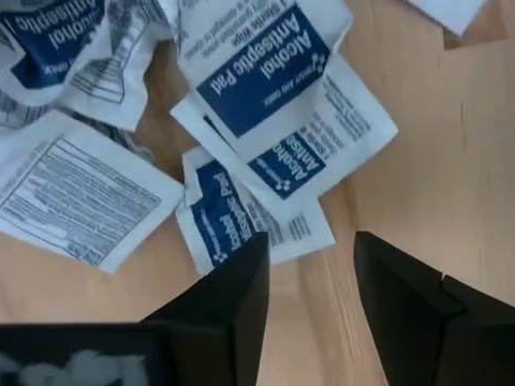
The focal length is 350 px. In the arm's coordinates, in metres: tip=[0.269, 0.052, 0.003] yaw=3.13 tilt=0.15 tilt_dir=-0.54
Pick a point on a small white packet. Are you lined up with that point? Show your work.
Small white packet: at (58, 188)
Where the gripper would land: (322, 236)
Gap right in the picture ≈ -0.080 m
Gap up in the picture ≈ 0.020 m
Picture right, in the arm's axes = (cos(yaw), sin(yaw)) = (cos(3.13), sin(3.13)) = (-1.000, 0.012)
Picture up, in the arm's axes = (-sin(yaw), cos(yaw)) = (-0.012, -1.000)
Move = gap right × picture right + gap up × picture up = -0.080 × (-1.000, 0.012) + 0.020 × (-0.012, -1.000) = (0.080, -0.021) m
Target = tip + move = (0.269, 0.052) + (0.080, -0.021) = (0.349, 0.031) m
Distance to move = √(0.080² + (-0.021)²) = 0.083 m
Lined up (within 0.02 m)? 0.083 ≥ 0.02, so no
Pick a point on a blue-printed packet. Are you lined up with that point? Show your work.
Blue-printed packet: at (259, 44)
Where the gripper would land: (322, 236)
Gap right in the picture ≈ -0.019 m
Gap up in the picture ≈ 0.060 m
Picture right, in the arm's axes = (cos(yaw), sin(yaw)) = (cos(3.13), sin(3.13)) = (-1.000, 0.012)
Picture up, in the arm's axes = (-sin(yaw), cos(yaw)) = (-0.012, -1.000)
Move = gap right × picture right + gap up × picture up = -0.019 × (-1.000, 0.012) + 0.060 × (-0.012, -1.000) = (0.018, -0.060) m
Target = tip + move = (0.269, 0.052) + (0.018, -0.060) = (0.287, -0.008) m
Distance to move = √(0.018² + (-0.060)²) = 0.063 m
Lined up (within 0.02 m)? 0.063 ≥ 0.02, so no
